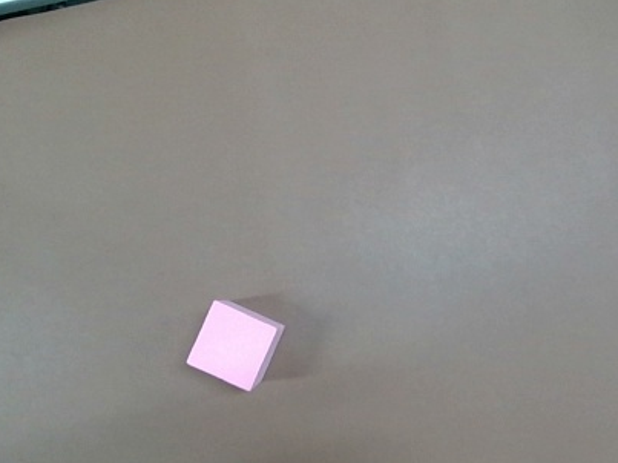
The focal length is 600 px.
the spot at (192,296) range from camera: 58.2 centimetres
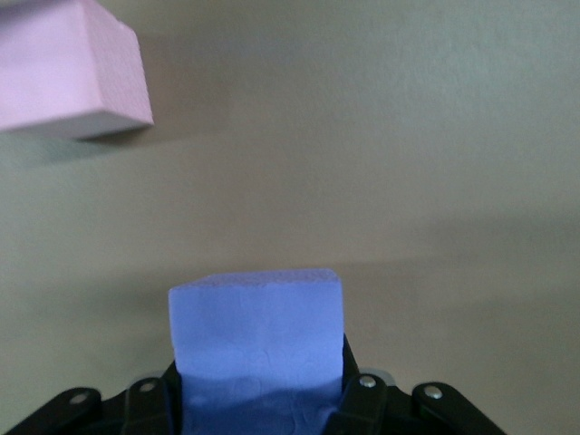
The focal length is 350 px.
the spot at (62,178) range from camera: 24.3 centimetres
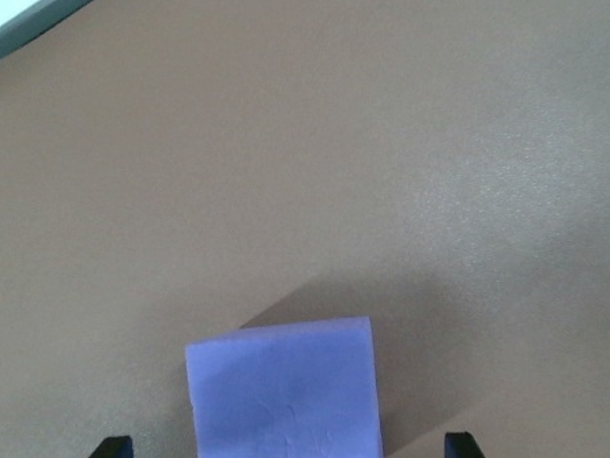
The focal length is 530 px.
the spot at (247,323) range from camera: 23.2 centimetres
